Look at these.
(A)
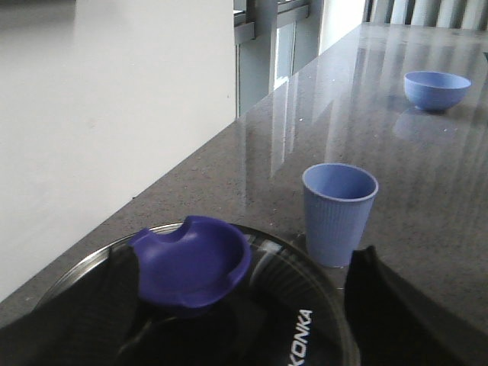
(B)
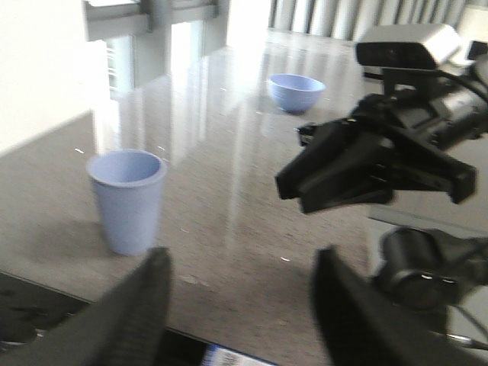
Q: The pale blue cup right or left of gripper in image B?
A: left
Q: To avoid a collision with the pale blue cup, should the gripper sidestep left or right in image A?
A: left
